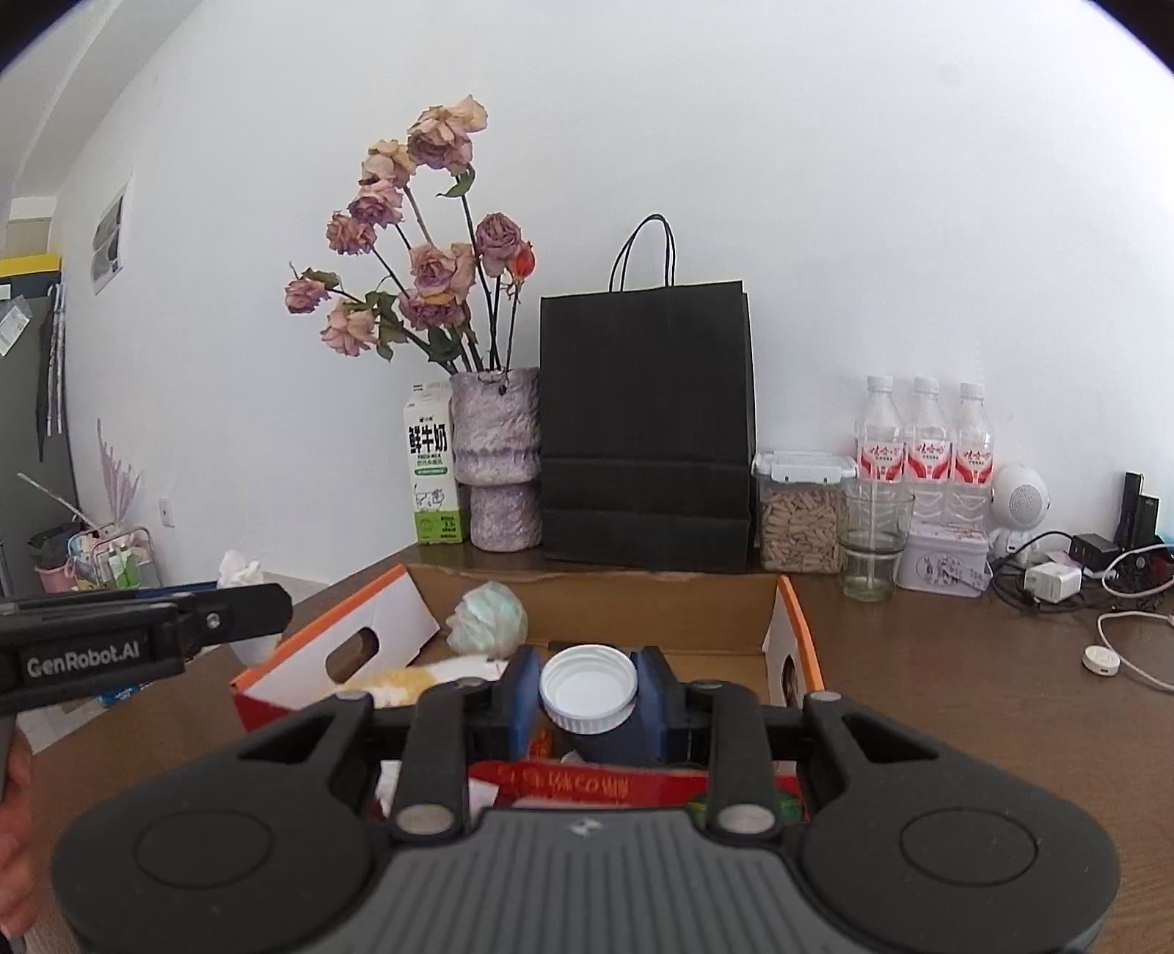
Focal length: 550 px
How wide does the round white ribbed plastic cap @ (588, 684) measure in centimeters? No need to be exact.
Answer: 2 centimetres
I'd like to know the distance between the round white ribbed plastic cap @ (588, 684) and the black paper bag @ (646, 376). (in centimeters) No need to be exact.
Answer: 53 centimetres
